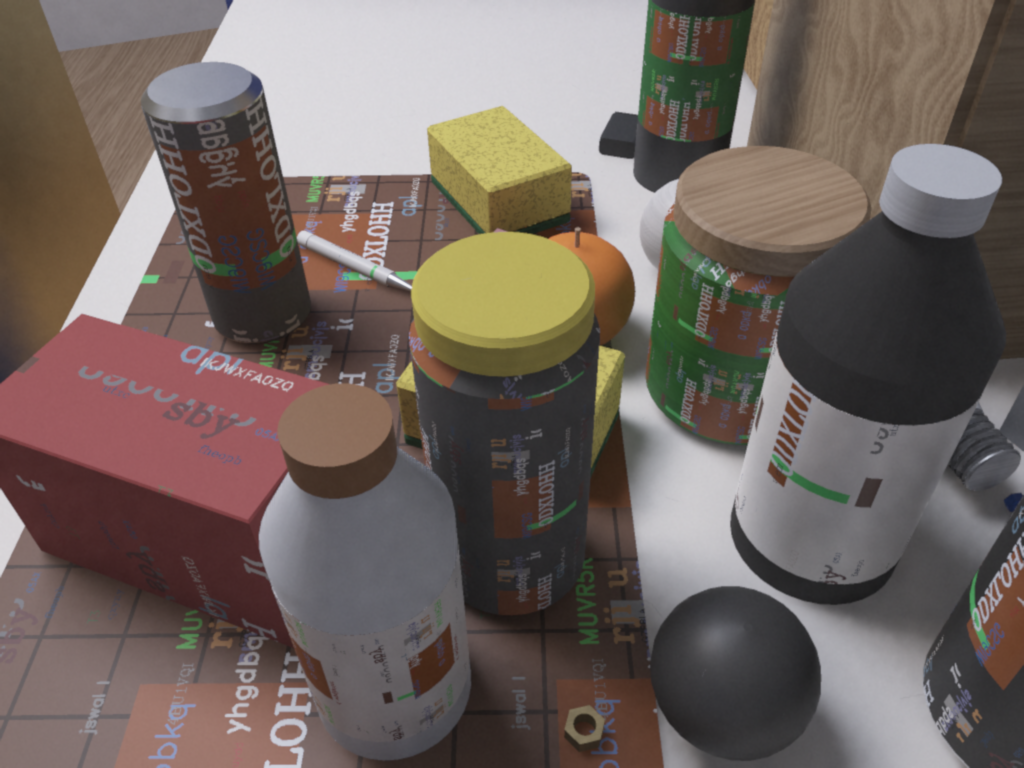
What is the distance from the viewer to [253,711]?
32.8cm

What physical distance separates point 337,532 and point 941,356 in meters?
0.185

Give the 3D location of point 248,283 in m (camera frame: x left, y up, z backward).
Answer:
(0.130, 0.050, -0.441)

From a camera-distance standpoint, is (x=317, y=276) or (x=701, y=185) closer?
(x=701, y=185)

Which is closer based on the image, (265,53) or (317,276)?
(317,276)

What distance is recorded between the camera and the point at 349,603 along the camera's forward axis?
0.802 feet

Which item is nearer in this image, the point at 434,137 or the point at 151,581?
the point at 151,581

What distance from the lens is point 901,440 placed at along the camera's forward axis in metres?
0.288

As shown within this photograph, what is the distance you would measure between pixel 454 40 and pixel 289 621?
1.954 feet

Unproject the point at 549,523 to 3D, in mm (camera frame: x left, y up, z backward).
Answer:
(-13, -49, -313)

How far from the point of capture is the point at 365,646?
0.850ft

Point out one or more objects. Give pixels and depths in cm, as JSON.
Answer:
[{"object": "pen", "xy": [352, 261], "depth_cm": 51.0}, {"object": "bottle", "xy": [871, 384], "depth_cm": 27.6}]

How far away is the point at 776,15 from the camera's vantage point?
54.2cm

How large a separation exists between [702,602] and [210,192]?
0.906 ft

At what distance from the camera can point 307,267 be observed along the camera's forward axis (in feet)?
1.707

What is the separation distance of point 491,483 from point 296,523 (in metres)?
0.072

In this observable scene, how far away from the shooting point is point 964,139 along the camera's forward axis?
36.4 cm

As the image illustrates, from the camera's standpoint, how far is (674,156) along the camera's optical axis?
21.62 inches
